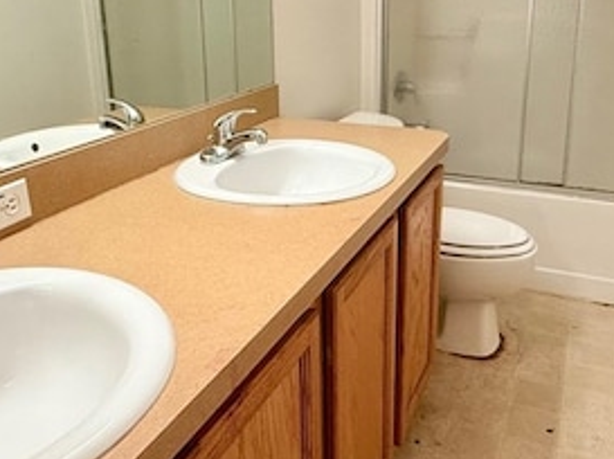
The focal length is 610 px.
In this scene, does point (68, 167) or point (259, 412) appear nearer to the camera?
point (259, 412)

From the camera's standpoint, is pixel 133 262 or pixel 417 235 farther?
pixel 417 235

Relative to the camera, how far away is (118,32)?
4.12ft

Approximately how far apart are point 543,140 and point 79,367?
217cm

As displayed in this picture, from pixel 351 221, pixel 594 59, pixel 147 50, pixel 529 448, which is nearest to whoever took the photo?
pixel 351 221

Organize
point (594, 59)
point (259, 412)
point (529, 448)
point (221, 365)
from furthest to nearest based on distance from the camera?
point (594, 59)
point (529, 448)
point (259, 412)
point (221, 365)

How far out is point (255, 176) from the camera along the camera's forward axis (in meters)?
1.48

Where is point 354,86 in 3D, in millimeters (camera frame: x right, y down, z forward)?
(198, -605, 2481)

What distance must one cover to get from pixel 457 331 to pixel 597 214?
775mm

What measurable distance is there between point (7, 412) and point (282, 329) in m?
0.36

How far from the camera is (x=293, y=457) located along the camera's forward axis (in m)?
0.95

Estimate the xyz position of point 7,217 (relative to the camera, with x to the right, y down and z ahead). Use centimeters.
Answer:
(-50, -3, 103)

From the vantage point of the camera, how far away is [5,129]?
1.06 m

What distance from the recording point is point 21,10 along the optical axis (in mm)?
1046

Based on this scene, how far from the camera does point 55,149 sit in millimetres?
1147

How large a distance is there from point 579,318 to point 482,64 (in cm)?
110

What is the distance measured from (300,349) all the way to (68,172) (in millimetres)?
569

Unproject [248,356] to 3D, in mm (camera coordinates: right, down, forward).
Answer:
(-68, 144, 740)

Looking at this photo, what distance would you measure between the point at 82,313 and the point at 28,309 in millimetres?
80

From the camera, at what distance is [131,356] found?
71cm

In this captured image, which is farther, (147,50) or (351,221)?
(147,50)

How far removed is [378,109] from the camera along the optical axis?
8.57ft

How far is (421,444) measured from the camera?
176 cm
